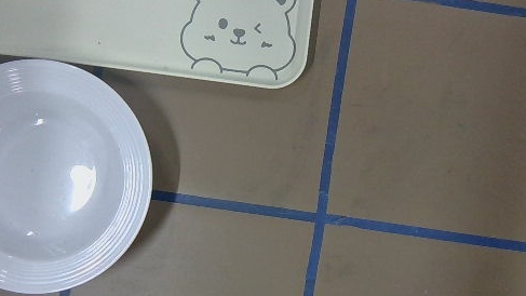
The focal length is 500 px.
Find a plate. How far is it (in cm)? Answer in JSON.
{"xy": [43, 176], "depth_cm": 50.3}
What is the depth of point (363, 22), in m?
0.511
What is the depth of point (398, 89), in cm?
51.3
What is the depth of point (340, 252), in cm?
51.5
